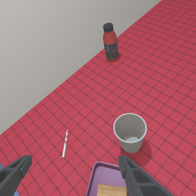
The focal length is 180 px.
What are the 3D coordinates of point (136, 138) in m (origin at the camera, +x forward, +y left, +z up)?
(0.450, -0.096, -0.103)

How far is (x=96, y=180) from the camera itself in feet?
1.345

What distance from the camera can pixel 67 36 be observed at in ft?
2.341

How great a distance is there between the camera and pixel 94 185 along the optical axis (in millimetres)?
405

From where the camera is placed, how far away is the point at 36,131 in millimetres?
517

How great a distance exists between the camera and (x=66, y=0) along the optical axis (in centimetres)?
62.8

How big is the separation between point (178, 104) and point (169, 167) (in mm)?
173

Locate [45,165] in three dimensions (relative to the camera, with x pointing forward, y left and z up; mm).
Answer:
(454, 139, -176)

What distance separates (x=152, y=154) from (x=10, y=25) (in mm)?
554

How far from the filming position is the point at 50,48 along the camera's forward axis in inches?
26.91

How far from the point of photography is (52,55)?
0.708 meters

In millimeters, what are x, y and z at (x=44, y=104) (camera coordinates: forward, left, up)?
(570, 178, -23)

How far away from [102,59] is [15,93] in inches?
14.28

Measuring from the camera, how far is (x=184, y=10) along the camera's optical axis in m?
0.721

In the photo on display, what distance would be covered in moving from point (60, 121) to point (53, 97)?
0.097 meters

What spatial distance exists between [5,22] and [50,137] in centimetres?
37.3

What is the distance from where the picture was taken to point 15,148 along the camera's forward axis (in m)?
0.496
